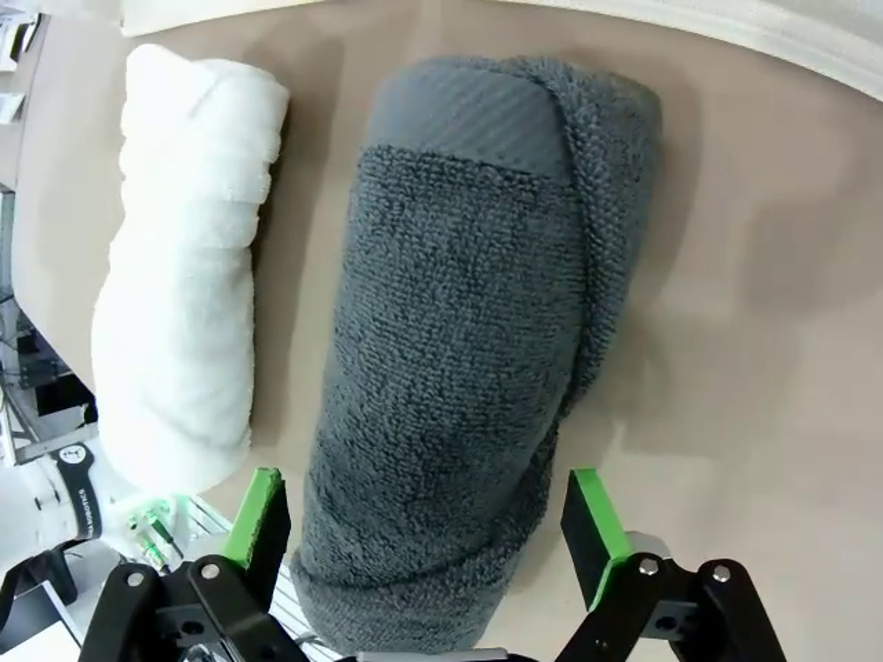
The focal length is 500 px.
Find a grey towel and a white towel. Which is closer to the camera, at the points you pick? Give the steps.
Grey towel: at (501, 189), depth: about 10.9 cm
White towel: at (173, 324), depth: about 19.2 cm
Comparison: 10.9 < 19.2
Closer: grey towel
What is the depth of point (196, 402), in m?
0.20
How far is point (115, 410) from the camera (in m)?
0.20
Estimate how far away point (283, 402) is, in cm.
25.7
